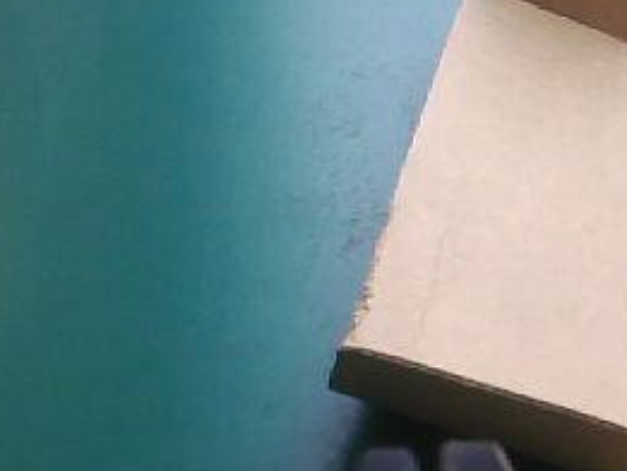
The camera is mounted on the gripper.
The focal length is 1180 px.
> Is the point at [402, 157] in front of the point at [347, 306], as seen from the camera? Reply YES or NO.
NO
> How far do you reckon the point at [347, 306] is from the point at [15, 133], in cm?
Approx. 18.5 centimetres
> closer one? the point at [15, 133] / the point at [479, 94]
The point at [479, 94]
